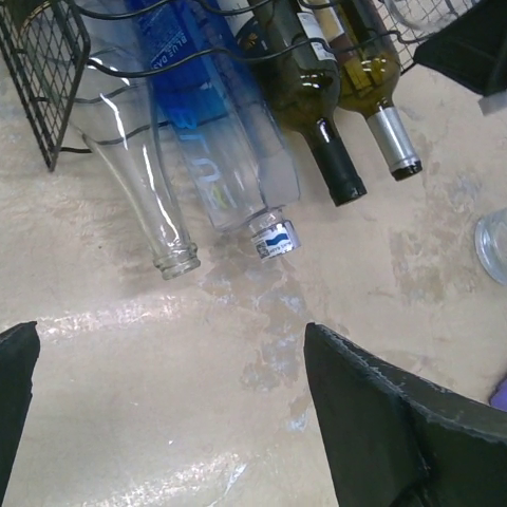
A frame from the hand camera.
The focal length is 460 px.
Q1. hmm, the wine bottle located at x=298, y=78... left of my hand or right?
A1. right

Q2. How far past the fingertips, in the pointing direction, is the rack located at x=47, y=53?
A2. 18.5 centimeters

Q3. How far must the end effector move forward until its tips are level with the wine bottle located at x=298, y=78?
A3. 28.6 centimeters

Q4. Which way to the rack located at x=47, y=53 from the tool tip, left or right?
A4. left

